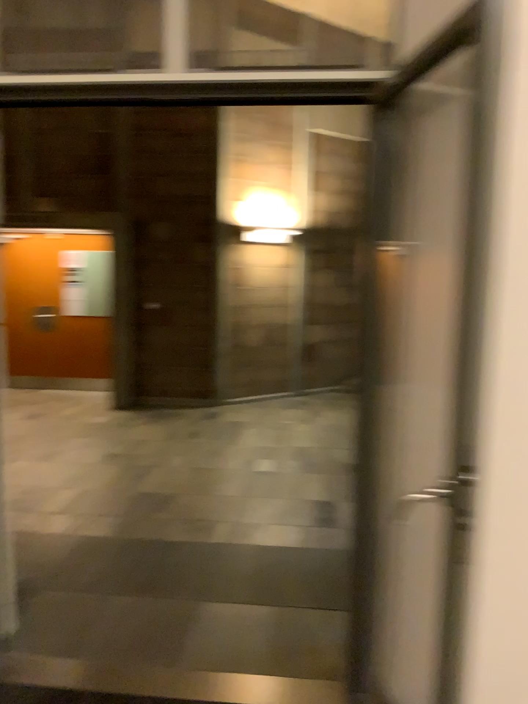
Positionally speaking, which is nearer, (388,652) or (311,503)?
(388,652)

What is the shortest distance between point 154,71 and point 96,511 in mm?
2821

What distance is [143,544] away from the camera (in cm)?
334

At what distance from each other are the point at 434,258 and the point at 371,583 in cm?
121

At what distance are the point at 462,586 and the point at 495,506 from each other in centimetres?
23

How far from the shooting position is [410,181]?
1.87 metres

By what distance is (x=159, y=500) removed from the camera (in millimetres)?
4043

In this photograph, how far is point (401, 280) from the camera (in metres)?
1.92

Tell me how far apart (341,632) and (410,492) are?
3.17 ft

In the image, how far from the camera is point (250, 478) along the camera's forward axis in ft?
14.7

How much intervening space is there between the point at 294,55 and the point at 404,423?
1.28 m

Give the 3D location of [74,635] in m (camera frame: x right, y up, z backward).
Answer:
(-0.80, -1.20, -2.47)

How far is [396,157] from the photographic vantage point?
1857 mm

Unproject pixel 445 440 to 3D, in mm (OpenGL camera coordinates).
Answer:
(514, -257, -1678)

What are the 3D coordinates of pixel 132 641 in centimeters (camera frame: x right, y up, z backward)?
(-55, -121, -244)

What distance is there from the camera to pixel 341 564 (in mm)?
3109

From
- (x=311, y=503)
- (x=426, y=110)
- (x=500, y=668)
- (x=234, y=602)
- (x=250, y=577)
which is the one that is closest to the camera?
(x=500, y=668)

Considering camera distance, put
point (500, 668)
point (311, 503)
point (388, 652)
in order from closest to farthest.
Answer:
point (500, 668)
point (388, 652)
point (311, 503)

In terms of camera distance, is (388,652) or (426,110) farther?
(388,652)

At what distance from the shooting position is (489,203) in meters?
1.32

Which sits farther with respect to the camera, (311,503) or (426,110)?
(311,503)

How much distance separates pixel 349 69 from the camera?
6.37ft

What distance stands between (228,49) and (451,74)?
740 mm
